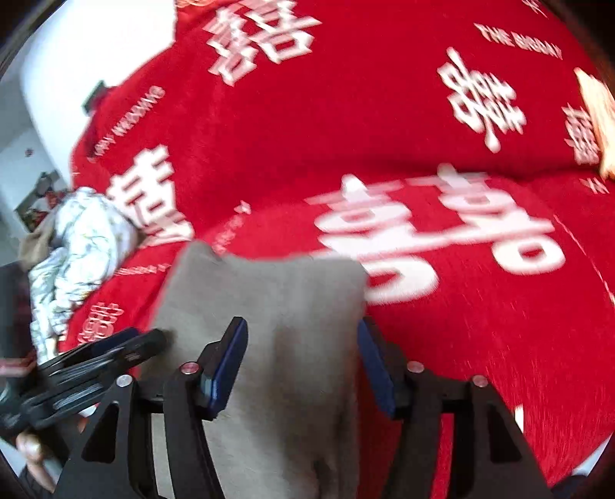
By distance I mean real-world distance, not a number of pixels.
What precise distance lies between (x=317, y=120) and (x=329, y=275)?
31.2cm

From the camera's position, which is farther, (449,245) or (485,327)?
(449,245)

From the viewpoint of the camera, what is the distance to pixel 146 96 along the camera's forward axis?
1.401ft

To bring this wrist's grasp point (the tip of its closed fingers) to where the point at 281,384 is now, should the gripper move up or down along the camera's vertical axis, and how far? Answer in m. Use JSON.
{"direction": "down", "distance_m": 0.042}

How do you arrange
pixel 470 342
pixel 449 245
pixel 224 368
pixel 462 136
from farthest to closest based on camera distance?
pixel 462 136
pixel 449 245
pixel 470 342
pixel 224 368

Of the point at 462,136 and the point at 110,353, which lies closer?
the point at 110,353

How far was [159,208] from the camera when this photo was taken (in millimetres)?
577

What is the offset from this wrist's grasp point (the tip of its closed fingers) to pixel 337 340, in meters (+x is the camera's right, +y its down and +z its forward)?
(0.023, 0.016, 0.022)

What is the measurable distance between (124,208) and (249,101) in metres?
0.551

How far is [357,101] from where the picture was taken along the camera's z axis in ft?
1.085

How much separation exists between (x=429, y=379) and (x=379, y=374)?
0.064 feet

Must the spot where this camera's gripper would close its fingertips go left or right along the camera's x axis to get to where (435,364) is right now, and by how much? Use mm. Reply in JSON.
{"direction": "right", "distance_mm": 105}

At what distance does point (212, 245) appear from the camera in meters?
0.450

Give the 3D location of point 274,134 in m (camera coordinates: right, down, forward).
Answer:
(-0.051, -0.241, 0.399)

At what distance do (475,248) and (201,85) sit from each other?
61.3 centimetres

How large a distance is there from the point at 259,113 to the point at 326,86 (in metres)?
0.138

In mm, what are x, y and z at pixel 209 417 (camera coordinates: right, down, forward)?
(-30, 51, 61)

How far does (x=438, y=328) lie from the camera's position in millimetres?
172

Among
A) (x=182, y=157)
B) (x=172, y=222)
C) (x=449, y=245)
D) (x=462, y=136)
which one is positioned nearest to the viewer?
(x=449, y=245)

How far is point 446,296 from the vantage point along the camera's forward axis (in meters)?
0.191

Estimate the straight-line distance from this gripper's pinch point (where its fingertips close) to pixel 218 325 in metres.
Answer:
0.084

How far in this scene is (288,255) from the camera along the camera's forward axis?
12.61 inches

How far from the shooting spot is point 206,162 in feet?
1.542

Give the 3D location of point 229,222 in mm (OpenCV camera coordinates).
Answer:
(-168, -93, 531)

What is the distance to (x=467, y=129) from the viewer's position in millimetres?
290

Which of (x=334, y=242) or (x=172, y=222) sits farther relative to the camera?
(x=172, y=222)

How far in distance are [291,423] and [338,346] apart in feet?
0.196
